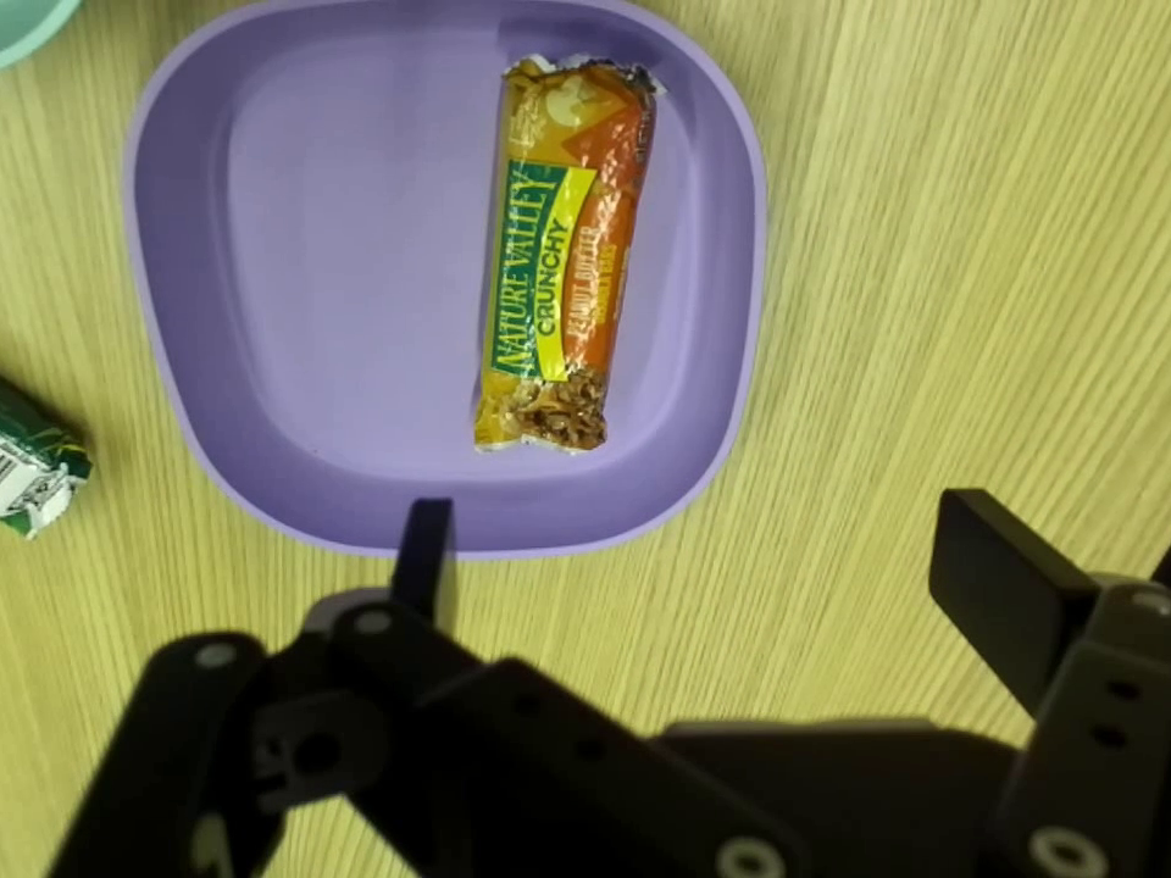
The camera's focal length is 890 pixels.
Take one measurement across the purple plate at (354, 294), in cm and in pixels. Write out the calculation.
Real size ≈ 18.7 cm
Edge pixels: (137, 279), (761, 279)
Size in pixels = 761 - 137 = 624 px
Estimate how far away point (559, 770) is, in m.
0.08
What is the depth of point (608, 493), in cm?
32.7
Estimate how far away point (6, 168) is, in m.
0.29
